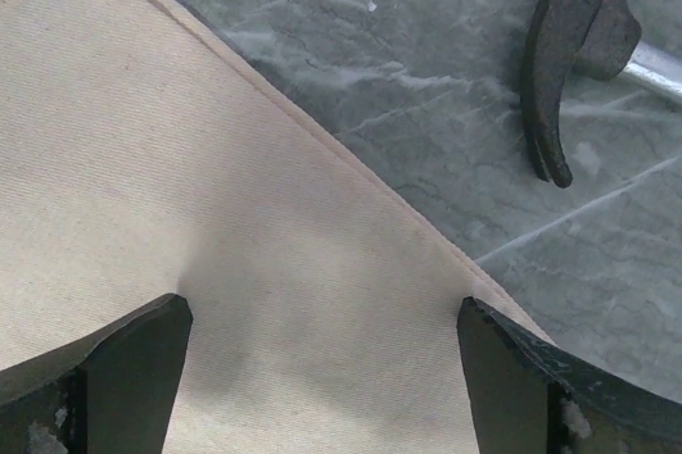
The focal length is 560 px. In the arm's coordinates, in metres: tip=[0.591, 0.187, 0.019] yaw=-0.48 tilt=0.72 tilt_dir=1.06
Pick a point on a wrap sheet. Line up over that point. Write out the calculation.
Wrap sheet: at (82, 172)
Where the gripper would land: (321, 303)
Gap right in the image ~ -0.061 m
Gap up in the image ~ 0.036 m
Image right, in the arm's axes = (cos(yaw), sin(yaw)) = (cos(-0.48), sin(-0.48)) = (0.887, -0.462)
Image up, in the arm's axes = (-sin(yaw), cos(yaw)) = (0.462, 0.887)
Move = gap right * image right + gap up * image up = -0.061 * (0.887, -0.462) + 0.036 * (0.462, 0.887) = (-0.037, 0.060) m
New position = tip + move = (0.591, 0.187) + (-0.037, 0.060) = (0.554, 0.247) m
Length of the move = sqrt((-0.037)**2 + 0.060**2) = 0.070 m
Lined up to begin with (within 0.02 m)? 0.070 >= 0.02, so no
